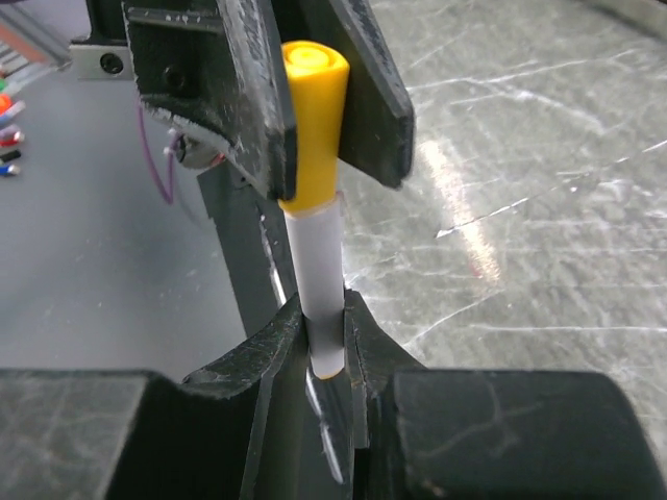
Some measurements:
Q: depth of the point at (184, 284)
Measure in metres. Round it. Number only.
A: 0.49
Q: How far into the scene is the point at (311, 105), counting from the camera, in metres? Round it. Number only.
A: 0.07
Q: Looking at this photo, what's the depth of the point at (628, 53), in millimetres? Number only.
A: 436
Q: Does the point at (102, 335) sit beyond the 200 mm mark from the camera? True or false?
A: True
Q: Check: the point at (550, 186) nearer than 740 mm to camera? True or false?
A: True
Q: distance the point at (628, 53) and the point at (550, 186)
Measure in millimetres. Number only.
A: 175
